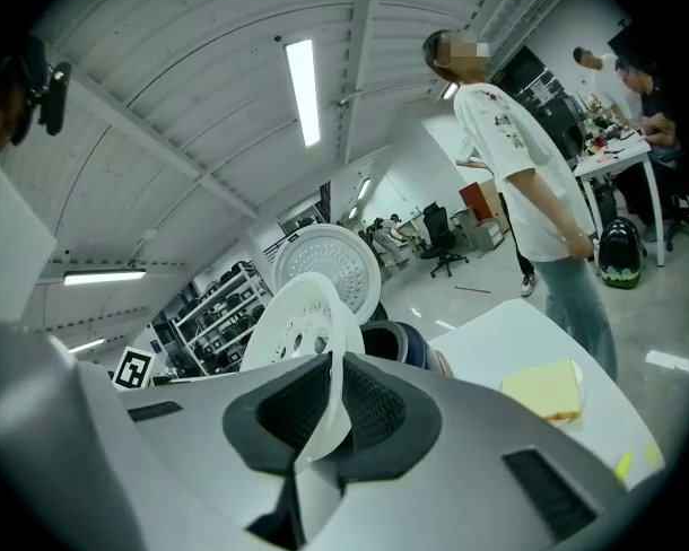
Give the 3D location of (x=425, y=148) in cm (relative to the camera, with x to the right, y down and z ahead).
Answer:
(147.9, -226.8, 247.6)

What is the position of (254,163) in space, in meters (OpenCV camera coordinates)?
(-1.219, -1.534, 1.890)

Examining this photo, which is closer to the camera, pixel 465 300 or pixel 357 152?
pixel 465 300

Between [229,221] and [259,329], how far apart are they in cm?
337.2

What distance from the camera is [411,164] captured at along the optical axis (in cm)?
300.9

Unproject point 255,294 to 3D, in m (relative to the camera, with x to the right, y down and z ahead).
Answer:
(-1.403, 0.305, 2.510)

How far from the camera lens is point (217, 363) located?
2.32 metres

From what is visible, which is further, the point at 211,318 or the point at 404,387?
the point at 211,318

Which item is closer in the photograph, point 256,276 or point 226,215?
point 226,215

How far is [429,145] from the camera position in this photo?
2348mm

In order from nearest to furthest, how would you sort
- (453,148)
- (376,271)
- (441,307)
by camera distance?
(376,271)
(441,307)
(453,148)

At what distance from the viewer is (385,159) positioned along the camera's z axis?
3544 millimetres

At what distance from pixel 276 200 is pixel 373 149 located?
2275 mm

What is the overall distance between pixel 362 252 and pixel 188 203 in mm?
2623

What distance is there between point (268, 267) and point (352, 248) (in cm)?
298.9

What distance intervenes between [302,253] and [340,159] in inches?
132.57

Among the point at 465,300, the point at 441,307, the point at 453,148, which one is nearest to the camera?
the point at 465,300

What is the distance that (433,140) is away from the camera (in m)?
2.23

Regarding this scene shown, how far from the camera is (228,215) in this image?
252.6 cm

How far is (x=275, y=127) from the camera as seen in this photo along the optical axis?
58.33 inches

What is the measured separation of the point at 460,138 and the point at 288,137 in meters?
2.89

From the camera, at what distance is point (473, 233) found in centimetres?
228.9

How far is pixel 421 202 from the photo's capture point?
349.0 cm
